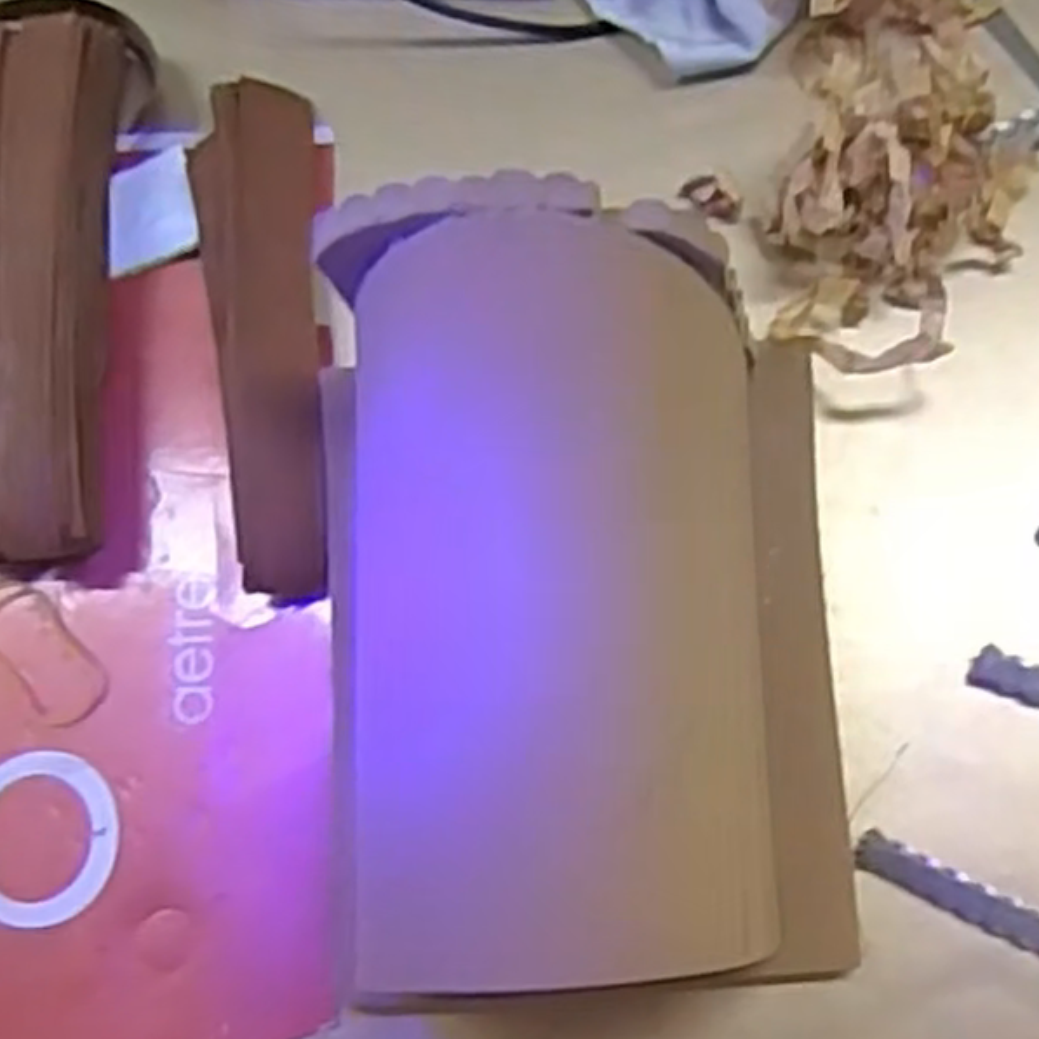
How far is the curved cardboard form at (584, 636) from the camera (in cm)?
33.0
